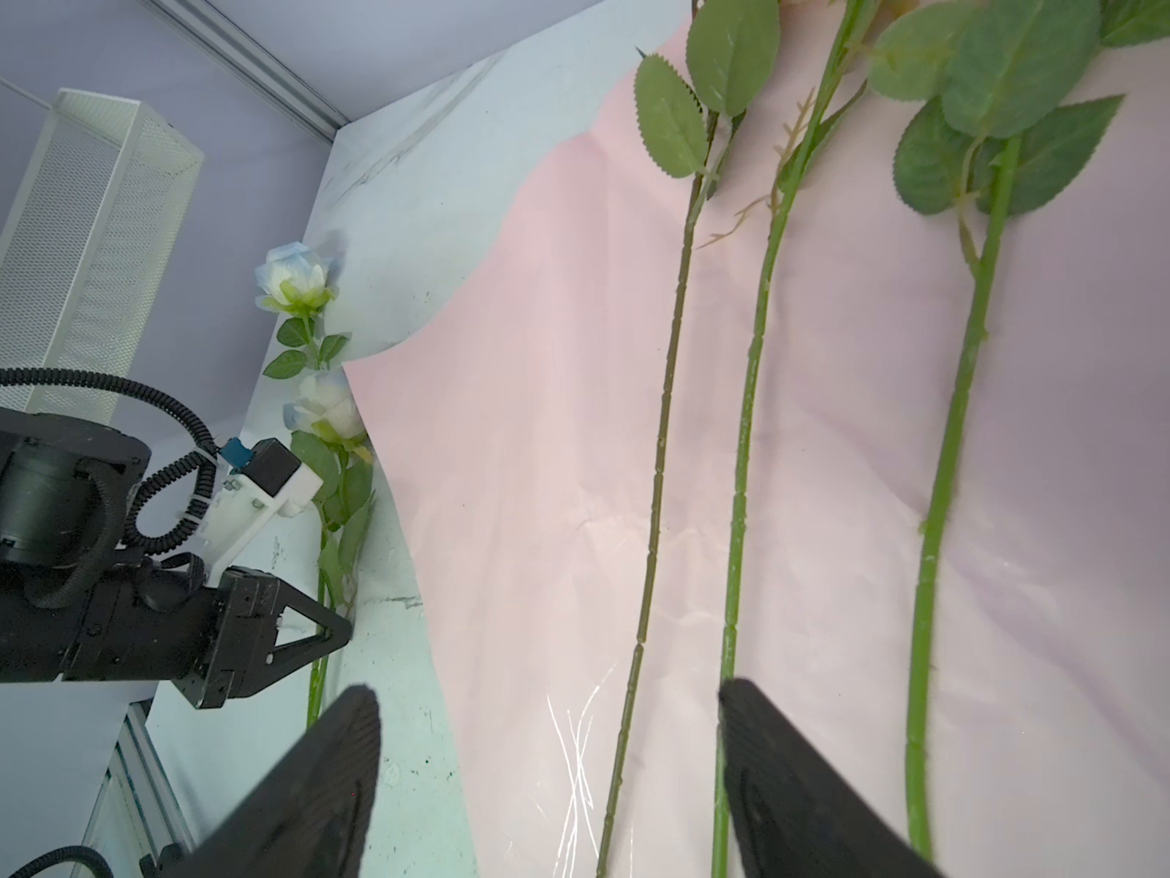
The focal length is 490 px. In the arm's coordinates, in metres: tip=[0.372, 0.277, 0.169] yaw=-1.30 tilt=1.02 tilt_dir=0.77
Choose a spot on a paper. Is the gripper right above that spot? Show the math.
Paper: at (1094, 620)
Spot straight below the gripper: (755, 667)
Gap right in the image ≈ 0.103 m
Gap up in the image ≈ 0.015 m
Image right, in the arm's axes = (cos(yaw), sin(yaw)) = (cos(-1.30), sin(-1.30)) = (0.267, -0.964)
Image up, in the arm's axes = (-sin(yaw), cos(yaw)) = (0.964, 0.267)
Move = gap right * image right + gap up * image up = 0.103 * (0.267, -0.964) + 0.015 * (0.964, 0.267) = (0.042, -0.095) m
New position = tip + move = (0.372, 0.277) + (0.042, -0.095) = (0.414, 0.182) m
Distance to move = sqrt(0.042^2 + (-0.095)^2) = 0.104 m
Lined up (within 0.02 m)? 0.104 >= 0.02, so no
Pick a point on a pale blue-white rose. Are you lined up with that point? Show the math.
Pale blue-white rose: at (324, 404)
Spot straight below the gripper: (755, 667)
Gap right in the image ≈ -0.321 m
Gap up in the image ≈ 0.187 m
Image right, in the arm's axes = (cos(yaw), sin(yaw)) = (cos(-1.30), sin(-1.30)) = (0.267, -0.964)
Image up, in the arm's axes = (-sin(yaw), cos(yaw)) = (0.964, 0.267)
Move = gap right * image right + gap up * image up = -0.321 * (0.267, -0.964) + 0.187 * (0.964, 0.267) = (0.095, 0.359) m
New position = tip + move = (0.372, 0.277) + (0.095, 0.359) = (0.467, 0.636) m
Distance to move = sqrt(0.095^2 + 0.359^2) = 0.371 m
Lined up (within 0.02 m)? 0.371 >= 0.02, so no
